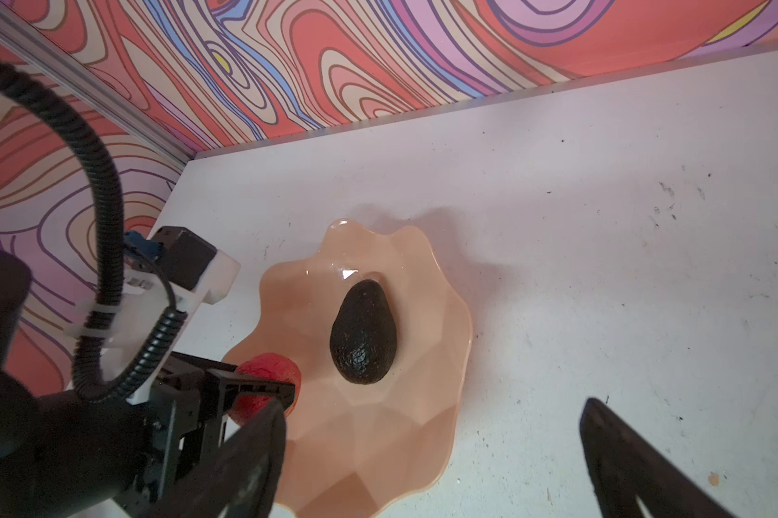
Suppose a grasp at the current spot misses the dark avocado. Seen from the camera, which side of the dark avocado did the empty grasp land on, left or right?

Right.

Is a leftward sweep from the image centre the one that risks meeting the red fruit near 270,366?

Yes.

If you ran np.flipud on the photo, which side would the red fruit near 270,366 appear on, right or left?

Left.

